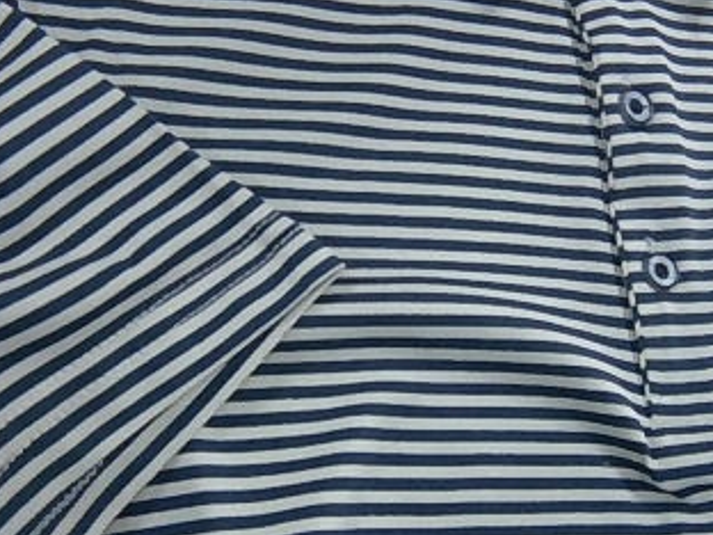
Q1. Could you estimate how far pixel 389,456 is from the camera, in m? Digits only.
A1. 0.262

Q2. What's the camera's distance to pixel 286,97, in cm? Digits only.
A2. 28.6

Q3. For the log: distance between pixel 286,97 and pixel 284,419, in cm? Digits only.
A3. 8.7

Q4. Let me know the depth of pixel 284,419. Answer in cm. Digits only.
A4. 25.8

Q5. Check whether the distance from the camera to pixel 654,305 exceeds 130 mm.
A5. Yes.

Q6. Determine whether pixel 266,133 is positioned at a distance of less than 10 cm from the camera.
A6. No.

